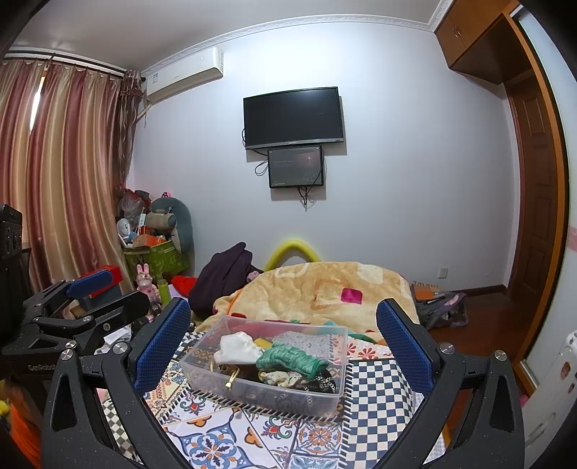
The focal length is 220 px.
[request] Is there a yellow foam arch in view? (Y/N)
[reply] Y
[request] Which sits in front relative to the camera, point x=245, y=420 or point x=115, y=238?
[reply] Point x=245, y=420
[request] Depth of the peach fleece blanket located at x=324, y=288 from the viewer in feet? A rough figure will do. Don't use digits.
[reply] Three feet
[request] Give the pixel coordinates of a patterned tile-print bedspread.
[reply] x=379, y=393
